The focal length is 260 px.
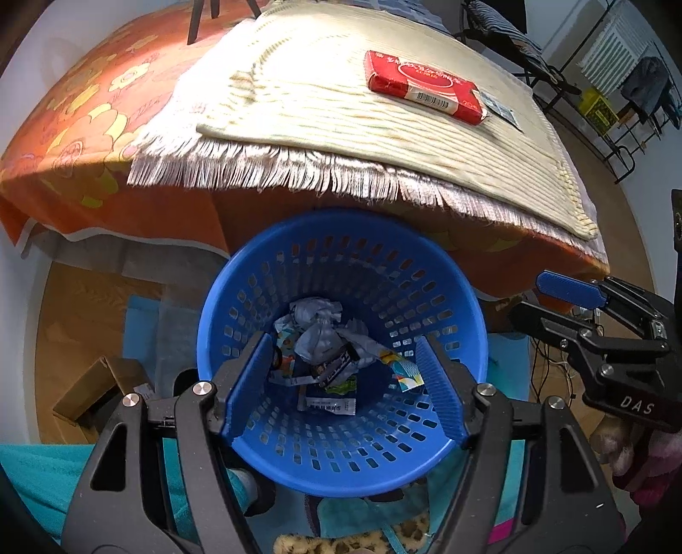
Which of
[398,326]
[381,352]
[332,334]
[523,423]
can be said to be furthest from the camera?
[332,334]

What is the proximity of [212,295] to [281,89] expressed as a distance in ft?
0.627

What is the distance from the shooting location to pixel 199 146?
163mm

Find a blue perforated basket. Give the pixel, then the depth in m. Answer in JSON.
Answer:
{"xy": [341, 239], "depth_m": 0.263}

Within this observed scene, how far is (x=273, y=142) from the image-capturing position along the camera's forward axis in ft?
0.576

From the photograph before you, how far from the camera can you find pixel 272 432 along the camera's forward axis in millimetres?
216

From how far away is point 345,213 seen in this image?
0.221 meters

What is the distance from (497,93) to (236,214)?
462mm

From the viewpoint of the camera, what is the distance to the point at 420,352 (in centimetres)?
11.0

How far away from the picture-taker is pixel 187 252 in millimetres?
442

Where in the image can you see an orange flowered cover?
(85, 128)

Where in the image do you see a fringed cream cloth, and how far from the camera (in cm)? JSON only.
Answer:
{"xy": [341, 137], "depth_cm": 18.8}

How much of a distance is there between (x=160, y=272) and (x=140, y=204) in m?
0.260

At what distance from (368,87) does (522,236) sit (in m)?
0.219

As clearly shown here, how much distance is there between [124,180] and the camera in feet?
0.556

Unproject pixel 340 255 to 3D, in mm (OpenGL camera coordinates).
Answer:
(-1, 16, -296)

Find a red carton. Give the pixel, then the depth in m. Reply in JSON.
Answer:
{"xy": [422, 85], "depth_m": 0.214}

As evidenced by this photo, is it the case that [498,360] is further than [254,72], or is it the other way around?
[498,360]

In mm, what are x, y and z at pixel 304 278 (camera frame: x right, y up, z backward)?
(-49, -12, -343)

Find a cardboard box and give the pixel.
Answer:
(98, 388)

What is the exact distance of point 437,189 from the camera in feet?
0.645

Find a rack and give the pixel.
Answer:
[626,163]

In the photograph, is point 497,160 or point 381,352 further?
point 381,352
